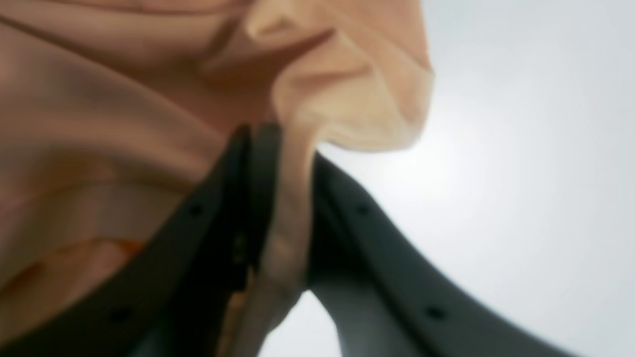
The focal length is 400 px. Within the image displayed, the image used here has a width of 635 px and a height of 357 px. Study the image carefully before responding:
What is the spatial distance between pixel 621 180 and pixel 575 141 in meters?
0.039

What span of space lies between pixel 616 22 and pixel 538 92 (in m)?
0.048

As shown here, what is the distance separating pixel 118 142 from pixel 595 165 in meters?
0.236

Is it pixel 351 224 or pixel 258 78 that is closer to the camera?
pixel 351 224

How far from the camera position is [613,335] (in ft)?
0.850

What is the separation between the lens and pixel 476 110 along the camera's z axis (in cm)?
20.3

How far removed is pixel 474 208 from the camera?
0.716 ft

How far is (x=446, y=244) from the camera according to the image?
221 millimetres

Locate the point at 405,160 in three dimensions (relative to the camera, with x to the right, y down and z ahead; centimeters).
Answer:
(4.4, -0.9, 20.4)

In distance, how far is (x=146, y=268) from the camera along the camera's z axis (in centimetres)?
6.6

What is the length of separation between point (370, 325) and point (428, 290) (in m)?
0.013

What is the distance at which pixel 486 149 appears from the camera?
0.210m

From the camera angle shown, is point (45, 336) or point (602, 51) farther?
point (602, 51)

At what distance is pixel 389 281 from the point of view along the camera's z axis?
0.065 metres

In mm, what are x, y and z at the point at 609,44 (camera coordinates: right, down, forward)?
(143, -66, 205)

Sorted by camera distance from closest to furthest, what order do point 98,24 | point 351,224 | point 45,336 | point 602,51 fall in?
1. point 45,336
2. point 351,224
3. point 98,24
4. point 602,51

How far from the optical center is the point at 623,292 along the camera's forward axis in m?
0.251

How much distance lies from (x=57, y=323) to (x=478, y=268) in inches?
8.57

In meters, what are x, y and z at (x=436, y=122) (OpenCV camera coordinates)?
(0.058, -0.028, 0.202)

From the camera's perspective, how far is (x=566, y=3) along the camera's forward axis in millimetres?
196

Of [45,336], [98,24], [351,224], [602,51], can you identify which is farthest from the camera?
[602,51]

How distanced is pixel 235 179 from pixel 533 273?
0.686ft

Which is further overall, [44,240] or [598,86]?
[598,86]
